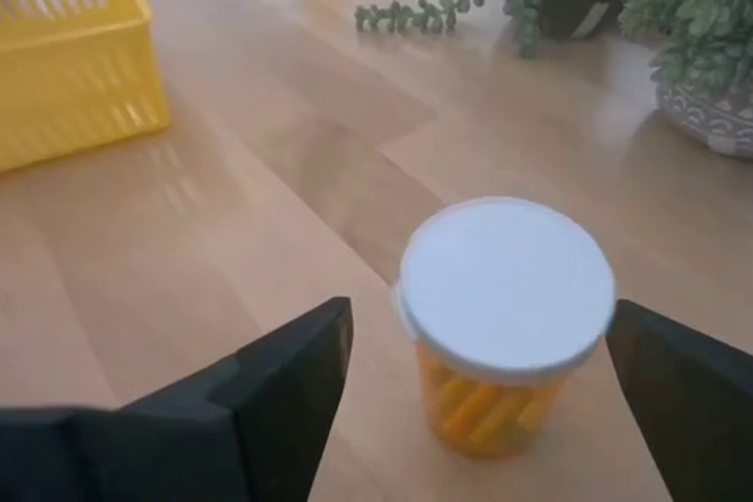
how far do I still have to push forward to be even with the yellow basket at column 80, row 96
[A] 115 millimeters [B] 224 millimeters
A
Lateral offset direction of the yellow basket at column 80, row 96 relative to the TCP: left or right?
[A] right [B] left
B
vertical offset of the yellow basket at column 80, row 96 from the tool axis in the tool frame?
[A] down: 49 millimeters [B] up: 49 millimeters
B
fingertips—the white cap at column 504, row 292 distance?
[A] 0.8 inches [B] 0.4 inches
A
